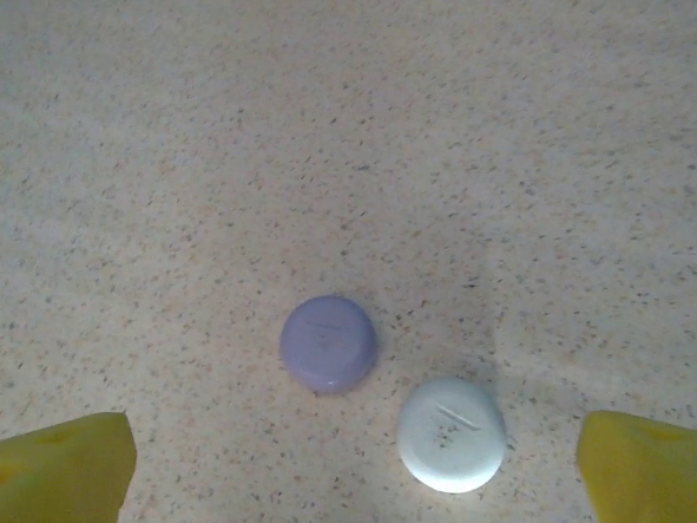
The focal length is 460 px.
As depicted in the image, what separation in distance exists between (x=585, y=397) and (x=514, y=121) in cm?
17.2

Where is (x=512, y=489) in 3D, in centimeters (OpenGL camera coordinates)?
(7.4, -10.3, -20.7)

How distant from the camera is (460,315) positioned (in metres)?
0.245

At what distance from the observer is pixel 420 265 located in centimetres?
26.1

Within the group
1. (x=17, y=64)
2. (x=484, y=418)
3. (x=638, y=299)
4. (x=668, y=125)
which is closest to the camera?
(x=484, y=418)

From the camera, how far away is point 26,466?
68mm

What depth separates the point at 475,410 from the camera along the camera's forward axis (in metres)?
0.205

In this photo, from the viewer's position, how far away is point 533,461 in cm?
21.0

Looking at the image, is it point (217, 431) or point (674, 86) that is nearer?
point (217, 431)

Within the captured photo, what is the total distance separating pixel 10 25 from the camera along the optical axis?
436 millimetres

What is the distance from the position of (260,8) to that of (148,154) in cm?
16.0

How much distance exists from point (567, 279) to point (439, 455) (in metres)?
0.116

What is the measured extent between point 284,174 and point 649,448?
26.4cm

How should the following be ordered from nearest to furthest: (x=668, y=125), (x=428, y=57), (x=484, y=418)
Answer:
(x=484, y=418) < (x=668, y=125) < (x=428, y=57)

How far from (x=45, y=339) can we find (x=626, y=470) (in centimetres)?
30.9

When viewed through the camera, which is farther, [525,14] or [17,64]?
[17,64]

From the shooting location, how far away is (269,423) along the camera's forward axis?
237 millimetres

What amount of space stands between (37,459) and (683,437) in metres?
0.104

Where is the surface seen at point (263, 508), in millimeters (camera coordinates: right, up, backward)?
(-41, -118, -219)

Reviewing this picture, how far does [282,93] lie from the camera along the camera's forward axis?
338 mm

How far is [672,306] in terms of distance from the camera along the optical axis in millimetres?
230

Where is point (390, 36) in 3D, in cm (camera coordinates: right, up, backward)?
(3.2, 16.9, -34.5)
